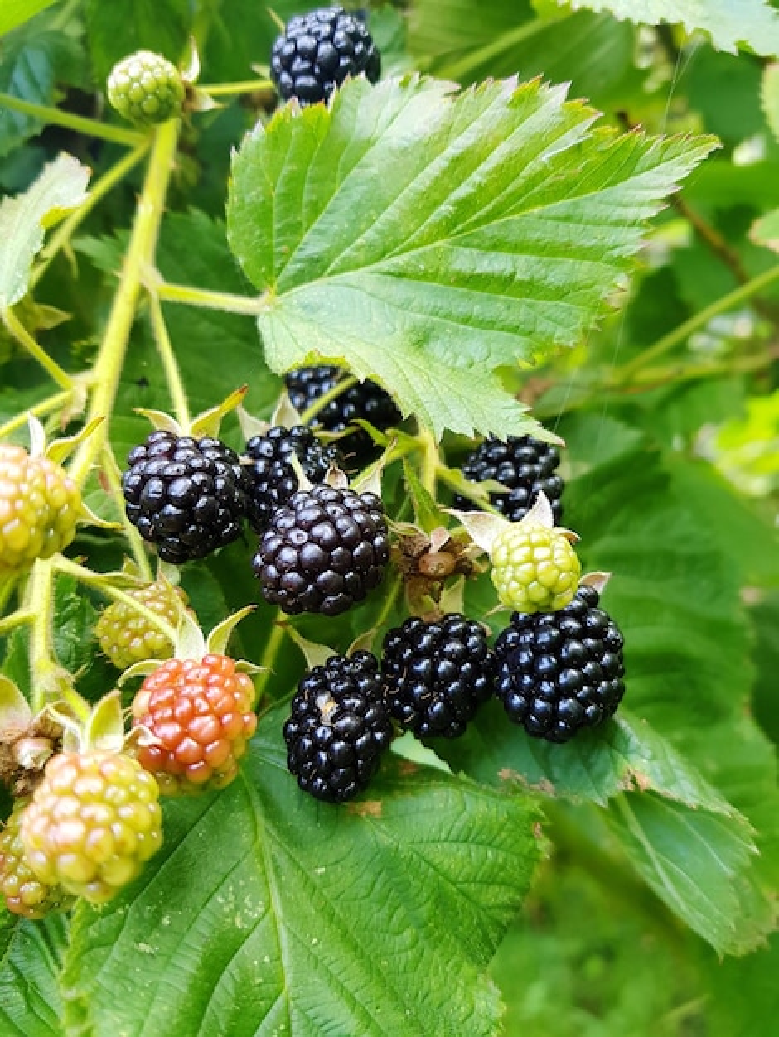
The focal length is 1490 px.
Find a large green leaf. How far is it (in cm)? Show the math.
Position in the image: (443, 234)
Opposite edges: (241, 260), (705, 154)
Span in the image = √((705 - 241)² + (260 - 154)²) = 476 px
True span ≈ 7.9 cm
Distance = focal length × true span / span in the image = 1490 × 7.9 / 476 = 24.7 cm
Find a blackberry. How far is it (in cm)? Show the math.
Position in the image: (337, 728)
Opposite edges: (325, 800), (357, 651)
Span in the image = √((357 - 325)² + (800 - 651)²) = 152 px
True span ≈ 2.3 cm
Distance = focal length × true span / span in the image = 1490 × 2.3 / 152 = 22.5 cm
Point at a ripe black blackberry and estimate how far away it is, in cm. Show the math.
Position in the image: (561, 668)
Opposite edges: (529, 733), (597, 592)
Span in the image = √((597 - 529)² + (733 - 592)²) = 157 px
True span ≈ 2.4 cm
Distance = focal length × true span / span in the image = 1490 × 2.4 / 157 = 22.8 cm
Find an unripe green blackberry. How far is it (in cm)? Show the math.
Position in the image: (91, 824)
Opposite edges: (67, 890), (120, 754)
Span in the image = √((120 - 67)² + (890 - 754)²) = 146 px
True span ≈ 1.9 cm
Distance = focal length × true span / span in the image = 1490 × 1.9 / 146 = 19.4 cm
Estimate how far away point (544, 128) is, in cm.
24.0
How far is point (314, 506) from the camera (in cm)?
21.9
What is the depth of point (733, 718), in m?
0.304
